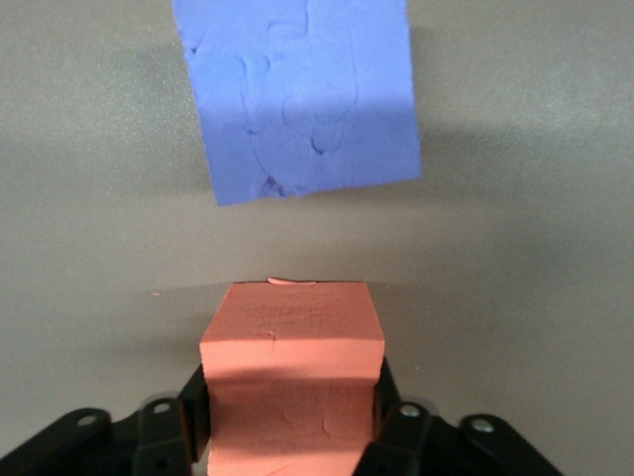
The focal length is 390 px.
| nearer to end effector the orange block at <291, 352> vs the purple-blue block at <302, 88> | orange block |
